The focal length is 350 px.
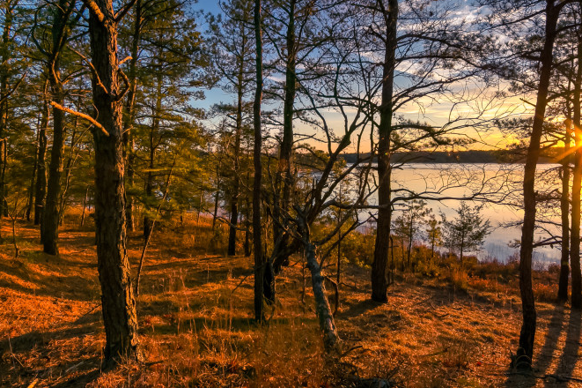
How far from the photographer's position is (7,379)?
173 inches

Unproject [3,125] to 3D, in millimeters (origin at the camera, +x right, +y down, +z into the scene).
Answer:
(-6574, -1653, 8782)

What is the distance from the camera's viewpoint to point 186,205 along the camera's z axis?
14.8 metres

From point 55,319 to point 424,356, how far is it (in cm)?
591

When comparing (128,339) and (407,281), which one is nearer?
(128,339)

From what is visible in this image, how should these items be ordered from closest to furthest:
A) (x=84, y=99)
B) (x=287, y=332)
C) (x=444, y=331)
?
(x=287, y=332) → (x=444, y=331) → (x=84, y=99)

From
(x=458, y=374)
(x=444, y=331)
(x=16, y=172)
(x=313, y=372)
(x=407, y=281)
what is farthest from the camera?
(x=16, y=172)

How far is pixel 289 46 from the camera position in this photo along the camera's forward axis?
885 centimetres

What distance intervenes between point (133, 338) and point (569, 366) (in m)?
7.56

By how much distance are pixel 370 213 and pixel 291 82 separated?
317 centimetres

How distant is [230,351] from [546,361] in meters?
6.27

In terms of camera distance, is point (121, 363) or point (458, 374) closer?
point (121, 363)

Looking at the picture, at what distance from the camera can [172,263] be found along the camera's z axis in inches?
484

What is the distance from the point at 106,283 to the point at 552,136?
11859mm

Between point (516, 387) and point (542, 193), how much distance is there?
8050mm

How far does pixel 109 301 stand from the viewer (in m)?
4.02

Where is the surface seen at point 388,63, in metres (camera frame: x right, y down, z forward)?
(1.86, -2.46, 6.24)

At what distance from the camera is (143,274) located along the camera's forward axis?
1016 cm

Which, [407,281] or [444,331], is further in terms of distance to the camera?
[407,281]

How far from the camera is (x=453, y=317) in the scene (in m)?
8.99

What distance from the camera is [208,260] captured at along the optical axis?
1314cm

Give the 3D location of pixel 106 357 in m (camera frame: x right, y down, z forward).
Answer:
(-1.90, 1.68, 4.10)

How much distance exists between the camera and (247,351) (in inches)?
172
